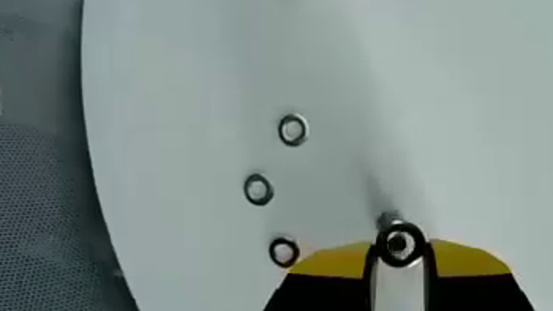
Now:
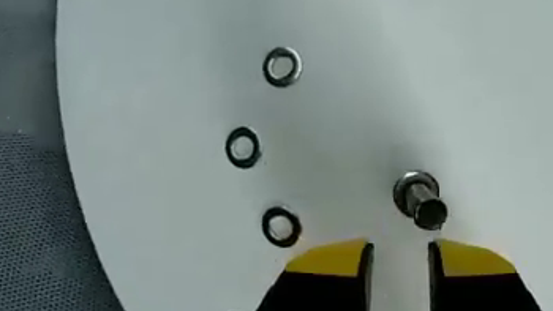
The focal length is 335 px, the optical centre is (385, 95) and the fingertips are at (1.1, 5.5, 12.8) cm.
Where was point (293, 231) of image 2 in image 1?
[294, 254]
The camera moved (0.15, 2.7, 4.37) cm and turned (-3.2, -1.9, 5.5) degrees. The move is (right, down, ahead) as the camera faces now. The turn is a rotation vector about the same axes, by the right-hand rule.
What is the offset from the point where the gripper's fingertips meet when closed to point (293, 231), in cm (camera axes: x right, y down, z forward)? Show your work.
In image 1: (294, 254)
Lens distortion: too large to triangulate
Depth by eye: about 13.5 cm
Right of the camera: about -4.1 cm
Down from the camera: about 6.0 cm
From the fingertips = (right, down, depth) - fingertips = (-4.1, 6.0, 13.5) - (1.1, 5.5, 12.8) = (-5.2, 0.5, 0.7) cm
Is that point where the fingertips would close? no
